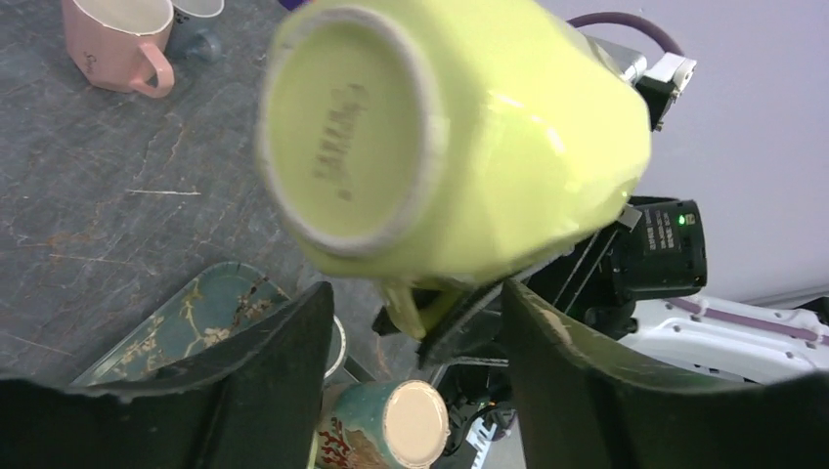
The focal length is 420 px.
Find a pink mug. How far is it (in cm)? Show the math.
Location: (116, 29)
Endpoints: (67, 48), (163, 48)
Apparent size = 163 - 67 = 96 px
Actual size ≈ 8.8 cm
Depth = focal length * actual size / apparent size = 420 * 8.8 / 96 = 38.5 cm
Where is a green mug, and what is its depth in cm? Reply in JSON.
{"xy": [453, 132], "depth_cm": 7.8}
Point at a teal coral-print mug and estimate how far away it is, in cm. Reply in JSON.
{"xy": [384, 420], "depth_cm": 35.8}
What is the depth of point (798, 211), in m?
0.56
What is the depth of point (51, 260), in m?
0.37
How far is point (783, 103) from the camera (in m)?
0.50
